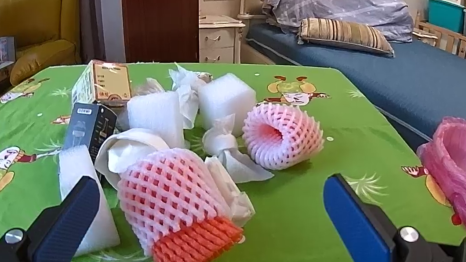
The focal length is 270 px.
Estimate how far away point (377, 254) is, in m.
0.064
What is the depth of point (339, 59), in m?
1.191
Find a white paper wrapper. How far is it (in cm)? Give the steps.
Location: (218, 141)
Edge pixels: (213, 123), (251, 181)
Size in pixels = √((251 - 213)² + (181 - 123)²) = 69 px
True size ≈ 8.1 cm
Distance = focal length × true size / size in pixels = 270 × 8.1 / 69 = 31.7 cm
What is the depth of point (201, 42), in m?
1.821
